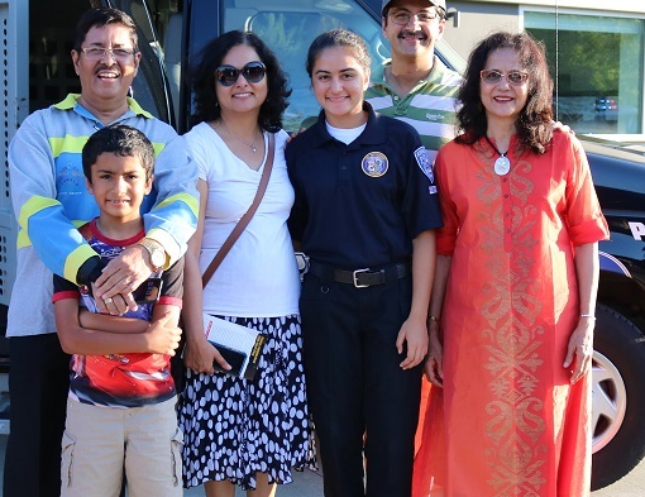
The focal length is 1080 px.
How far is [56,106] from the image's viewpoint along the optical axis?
3096mm

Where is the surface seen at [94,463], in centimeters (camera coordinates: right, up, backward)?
(-64, -60, -299)

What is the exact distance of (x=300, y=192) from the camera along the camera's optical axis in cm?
341

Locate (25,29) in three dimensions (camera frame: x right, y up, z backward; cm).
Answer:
(-120, 88, -437)

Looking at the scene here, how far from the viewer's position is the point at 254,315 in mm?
3358

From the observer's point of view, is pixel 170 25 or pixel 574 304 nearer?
pixel 574 304

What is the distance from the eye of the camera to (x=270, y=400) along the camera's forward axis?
134 inches

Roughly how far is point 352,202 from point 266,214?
0.27 m

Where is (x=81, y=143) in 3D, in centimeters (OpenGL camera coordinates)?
(-69, 30, -309)

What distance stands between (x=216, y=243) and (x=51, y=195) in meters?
0.56

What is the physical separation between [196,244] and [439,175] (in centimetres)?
80

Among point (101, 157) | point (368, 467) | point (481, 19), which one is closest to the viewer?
point (101, 157)

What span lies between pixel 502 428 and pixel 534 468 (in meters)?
0.16

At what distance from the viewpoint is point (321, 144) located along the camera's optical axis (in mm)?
3375

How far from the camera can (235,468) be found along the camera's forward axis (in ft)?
11.1

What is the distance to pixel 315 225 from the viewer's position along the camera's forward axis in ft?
11.0

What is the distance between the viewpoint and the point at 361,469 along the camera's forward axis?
11.4ft

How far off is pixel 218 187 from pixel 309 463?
0.95m

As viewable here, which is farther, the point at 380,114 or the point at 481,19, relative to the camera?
the point at 481,19

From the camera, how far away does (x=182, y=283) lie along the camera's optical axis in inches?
124

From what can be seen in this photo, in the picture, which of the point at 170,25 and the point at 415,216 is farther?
the point at 170,25

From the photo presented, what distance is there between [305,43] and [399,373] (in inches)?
70.0

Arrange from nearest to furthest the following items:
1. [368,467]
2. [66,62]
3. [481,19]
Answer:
[368,467]
[66,62]
[481,19]
